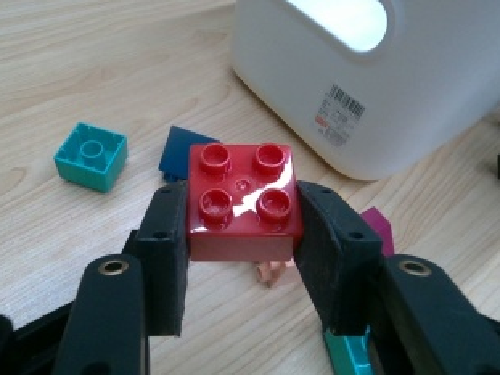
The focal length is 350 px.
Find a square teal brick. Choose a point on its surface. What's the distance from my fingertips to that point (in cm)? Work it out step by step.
Where the fingertips would meet: pixel (237, 215), depth: about 11.4 cm
Square teal brick: pixel (90, 158), depth: about 20.3 cm
Ahead = object depth - fingertip depth = 20.3 - 11.4 = 8.9 cm
Right of the fingertips: about -7.8 cm
Down from the fingertips: about -2.7 cm
Straight-line distance = sqrt(ahead^2 + right^2 + down^2) = sqrt(8.9^2 + (-7.8)^2 + (-2.7)^2) = 12.1 cm
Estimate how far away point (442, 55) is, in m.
0.155
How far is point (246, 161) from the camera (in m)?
0.107
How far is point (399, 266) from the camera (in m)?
0.068
